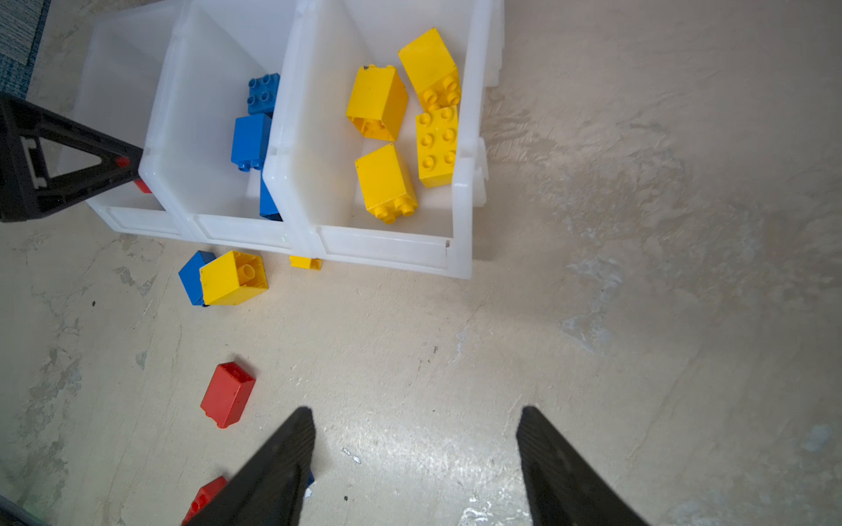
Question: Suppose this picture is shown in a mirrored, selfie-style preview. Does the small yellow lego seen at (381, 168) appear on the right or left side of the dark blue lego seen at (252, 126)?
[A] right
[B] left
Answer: B

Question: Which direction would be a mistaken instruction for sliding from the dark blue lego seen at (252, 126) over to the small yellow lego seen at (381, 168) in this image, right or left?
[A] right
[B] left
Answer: B

